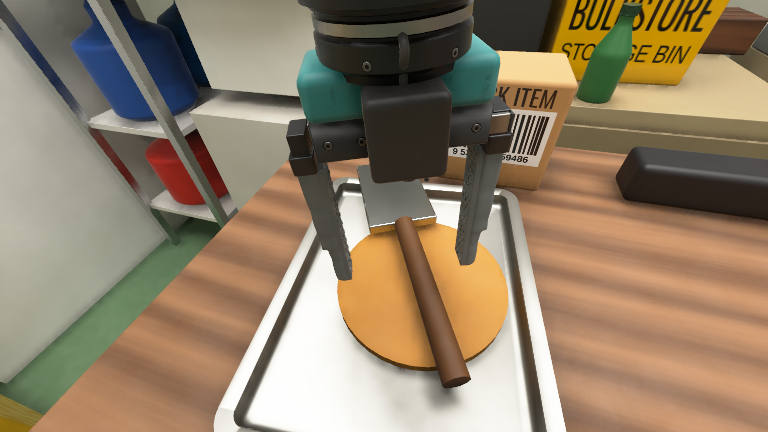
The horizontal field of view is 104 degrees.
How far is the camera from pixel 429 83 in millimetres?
110

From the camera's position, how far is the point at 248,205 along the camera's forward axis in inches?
14.82

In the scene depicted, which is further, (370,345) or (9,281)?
(9,281)

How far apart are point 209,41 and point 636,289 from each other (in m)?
0.946

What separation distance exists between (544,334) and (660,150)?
0.895 feet

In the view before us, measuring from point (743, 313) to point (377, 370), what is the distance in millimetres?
304

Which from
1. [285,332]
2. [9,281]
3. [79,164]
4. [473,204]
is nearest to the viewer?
[473,204]

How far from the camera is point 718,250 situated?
0.976 ft

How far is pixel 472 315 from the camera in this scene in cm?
24.3

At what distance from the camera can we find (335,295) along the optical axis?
275 millimetres

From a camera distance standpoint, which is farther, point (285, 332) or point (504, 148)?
point (285, 332)

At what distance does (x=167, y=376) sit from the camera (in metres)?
0.233

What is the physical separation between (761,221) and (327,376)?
18.41 inches

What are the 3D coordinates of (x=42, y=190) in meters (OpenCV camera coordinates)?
(-1.108, -0.083, 0.985)

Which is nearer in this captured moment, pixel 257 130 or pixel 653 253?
pixel 653 253

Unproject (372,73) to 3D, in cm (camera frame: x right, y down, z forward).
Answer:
(-0.4, -5.0, 10.6)

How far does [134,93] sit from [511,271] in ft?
3.734

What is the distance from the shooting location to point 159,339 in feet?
0.835

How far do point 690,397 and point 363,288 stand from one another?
0.243 meters

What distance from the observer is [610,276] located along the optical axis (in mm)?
281

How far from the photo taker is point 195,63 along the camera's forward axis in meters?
1.107

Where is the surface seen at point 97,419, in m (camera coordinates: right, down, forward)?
(-0.201, 0.143, 0.213)

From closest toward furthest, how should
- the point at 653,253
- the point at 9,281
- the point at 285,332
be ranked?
the point at 285,332, the point at 653,253, the point at 9,281
